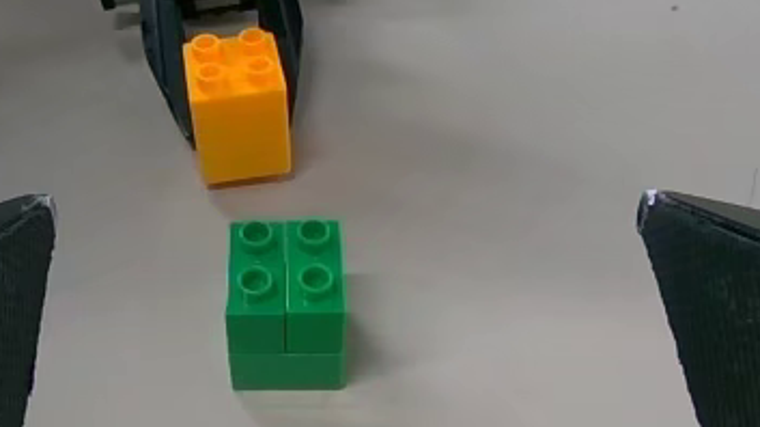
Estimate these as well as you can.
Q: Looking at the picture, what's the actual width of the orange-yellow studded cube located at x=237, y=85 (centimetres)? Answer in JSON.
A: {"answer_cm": 2.9}
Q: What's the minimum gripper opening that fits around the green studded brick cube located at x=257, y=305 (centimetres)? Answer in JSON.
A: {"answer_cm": 1.4}
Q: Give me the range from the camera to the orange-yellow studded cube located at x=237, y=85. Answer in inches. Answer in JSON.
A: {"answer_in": 10.6}
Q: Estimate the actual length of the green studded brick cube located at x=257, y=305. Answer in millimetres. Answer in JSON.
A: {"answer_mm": 35}
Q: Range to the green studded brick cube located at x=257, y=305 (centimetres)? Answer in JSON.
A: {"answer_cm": 21.4}
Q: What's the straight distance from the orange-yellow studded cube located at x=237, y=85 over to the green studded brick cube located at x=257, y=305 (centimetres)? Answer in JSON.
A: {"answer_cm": 8.1}
